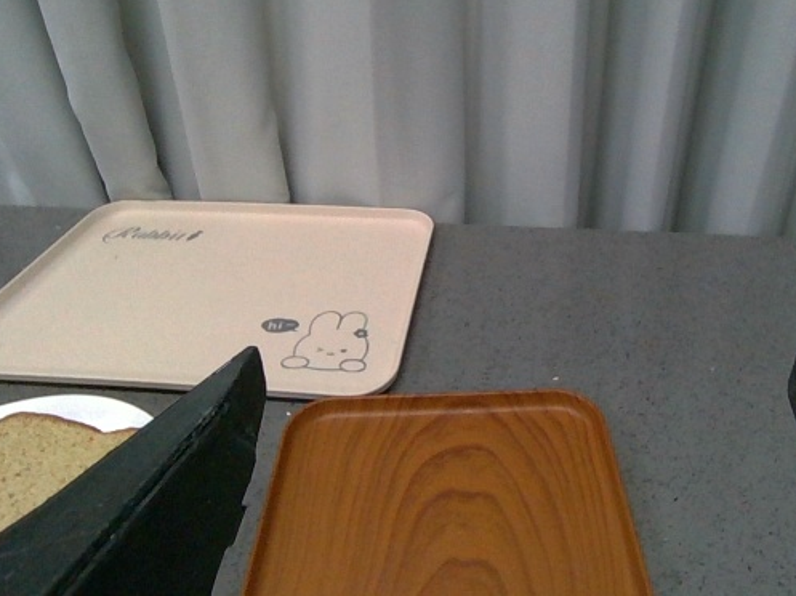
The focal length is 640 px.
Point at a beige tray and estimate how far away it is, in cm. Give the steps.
Pixel: (160, 287)
Edges: (2, 288), (412, 306)
Span in the image = √((412 − 2)² + (306 − 288)²) = 410 px
Real span ≈ 37.8 cm
Distance = focal length × real span / span in the image = 640 × 37.8 / 410 = 59.0 cm
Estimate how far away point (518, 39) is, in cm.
59.4
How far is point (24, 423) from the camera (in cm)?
37.3
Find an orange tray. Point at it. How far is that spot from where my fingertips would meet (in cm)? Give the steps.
Where the fingertips would meet: at (512, 362), depth ≈ 10.0 cm
Orange tray: at (466, 492), depth ≈ 40.1 cm
Forward = object depth − fingertip depth = 40.1 − 10.0 = 30.1 cm
Right of the fingertips ≈ -0.5 cm
Down from the fingertips ≈ 15.0 cm
Distance = √(forward² + right² + down²) = √(30.1² + (-0.5)² + 15.0²) = 33.6 cm
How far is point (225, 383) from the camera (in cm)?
8.7
